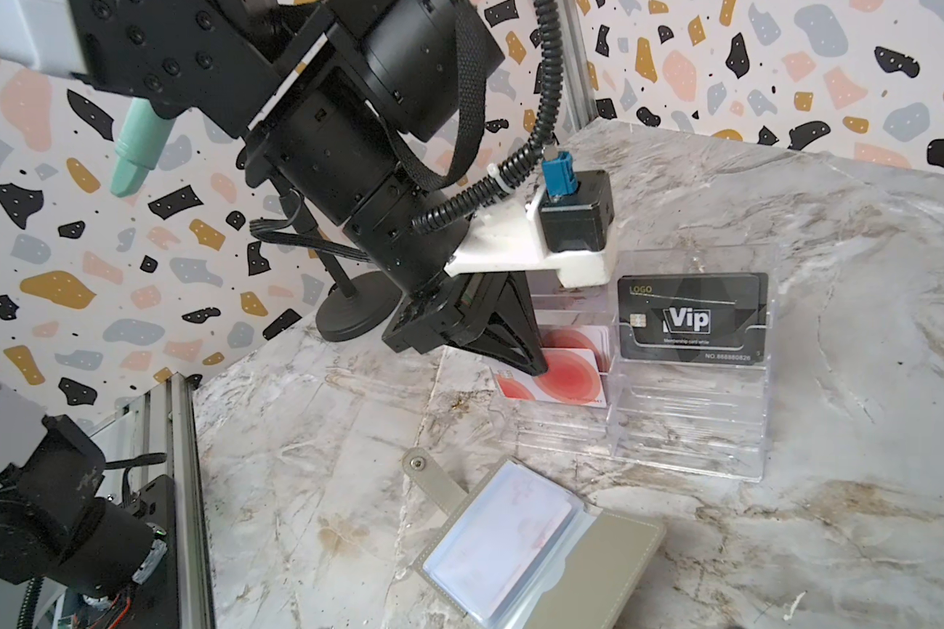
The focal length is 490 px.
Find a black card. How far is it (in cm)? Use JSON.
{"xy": [689, 318], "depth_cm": 31.7}
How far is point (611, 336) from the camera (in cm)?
33.9
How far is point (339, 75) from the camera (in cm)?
23.4
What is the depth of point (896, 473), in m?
0.287
